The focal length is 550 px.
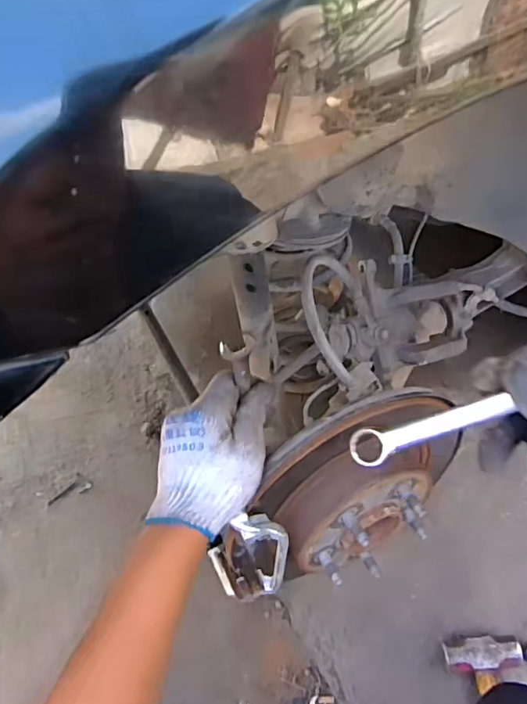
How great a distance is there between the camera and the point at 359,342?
2.074ft

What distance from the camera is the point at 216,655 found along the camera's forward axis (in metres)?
0.982

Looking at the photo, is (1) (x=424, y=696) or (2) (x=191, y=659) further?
(2) (x=191, y=659)

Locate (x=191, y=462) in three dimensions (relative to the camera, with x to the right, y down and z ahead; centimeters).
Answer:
(-6.1, 9.3, 46.9)

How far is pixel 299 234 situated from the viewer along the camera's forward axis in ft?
2.108

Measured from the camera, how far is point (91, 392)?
1.461m

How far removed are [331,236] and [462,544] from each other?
69.8 cm

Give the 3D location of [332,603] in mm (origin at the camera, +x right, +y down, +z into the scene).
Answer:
(123, 440, 966)

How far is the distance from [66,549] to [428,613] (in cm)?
73.8

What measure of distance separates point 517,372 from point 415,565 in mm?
749

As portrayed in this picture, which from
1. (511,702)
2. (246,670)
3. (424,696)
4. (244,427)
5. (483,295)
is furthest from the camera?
(246,670)

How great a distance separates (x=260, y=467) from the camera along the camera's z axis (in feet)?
1.584

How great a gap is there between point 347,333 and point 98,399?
973 mm

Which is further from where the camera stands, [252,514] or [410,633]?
[410,633]

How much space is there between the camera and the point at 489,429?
1.179ft

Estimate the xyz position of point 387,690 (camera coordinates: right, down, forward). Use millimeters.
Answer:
(201, 545, 888)

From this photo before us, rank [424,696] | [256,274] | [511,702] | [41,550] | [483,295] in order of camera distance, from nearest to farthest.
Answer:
1. [256,274]
2. [511,702]
3. [483,295]
4. [424,696]
5. [41,550]

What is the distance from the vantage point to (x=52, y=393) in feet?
4.861

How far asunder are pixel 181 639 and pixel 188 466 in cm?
67.5

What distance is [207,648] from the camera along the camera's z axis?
3.240ft

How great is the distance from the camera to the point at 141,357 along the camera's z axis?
4.976ft

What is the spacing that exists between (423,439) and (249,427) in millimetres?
176

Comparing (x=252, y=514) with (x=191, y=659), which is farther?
(x=191, y=659)
